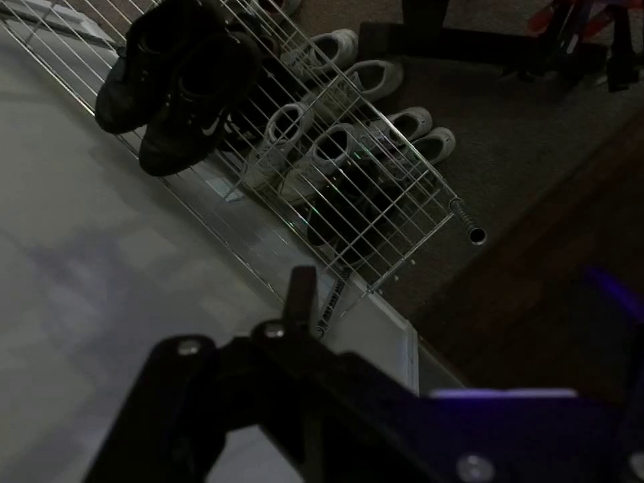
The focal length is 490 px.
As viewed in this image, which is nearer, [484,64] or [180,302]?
[180,302]

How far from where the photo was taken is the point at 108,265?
0.737 m

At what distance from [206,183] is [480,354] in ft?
3.257

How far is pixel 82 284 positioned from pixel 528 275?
123.0 centimetres

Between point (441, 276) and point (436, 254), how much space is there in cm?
7.3

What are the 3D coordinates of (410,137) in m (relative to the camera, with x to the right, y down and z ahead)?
(0.246, -0.290, 1.354)

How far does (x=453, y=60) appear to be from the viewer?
1.277 m

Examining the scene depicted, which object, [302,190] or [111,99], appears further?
[302,190]

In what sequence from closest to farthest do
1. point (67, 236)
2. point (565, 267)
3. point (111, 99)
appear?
1. point (67, 236)
2. point (111, 99)
3. point (565, 267)

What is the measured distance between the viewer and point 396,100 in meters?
1.428

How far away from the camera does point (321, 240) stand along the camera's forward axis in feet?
4.315

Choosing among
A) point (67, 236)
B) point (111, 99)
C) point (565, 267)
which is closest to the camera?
point (67, 236)

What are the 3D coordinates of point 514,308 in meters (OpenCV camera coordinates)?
(0.597, 0.207, 1.490)

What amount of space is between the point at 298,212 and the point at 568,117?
2.639 feet

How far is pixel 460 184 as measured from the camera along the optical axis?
1.440 m

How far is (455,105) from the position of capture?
1394 mm

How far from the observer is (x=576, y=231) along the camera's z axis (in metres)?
1.408

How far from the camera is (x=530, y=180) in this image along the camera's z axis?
1.400 m

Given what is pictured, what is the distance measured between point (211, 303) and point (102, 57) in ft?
2.571

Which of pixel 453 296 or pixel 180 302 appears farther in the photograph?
pixel 453 296

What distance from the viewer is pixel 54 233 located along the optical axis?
71.0cm

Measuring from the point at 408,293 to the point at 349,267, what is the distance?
33.3 centimetres

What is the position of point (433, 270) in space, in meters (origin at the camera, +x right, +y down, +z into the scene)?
(0.349, 0.091, 1.513)
